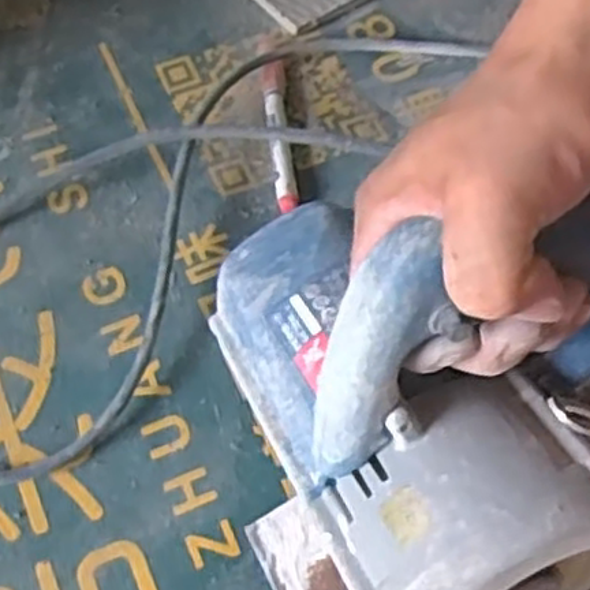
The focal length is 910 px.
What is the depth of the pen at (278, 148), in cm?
56.4
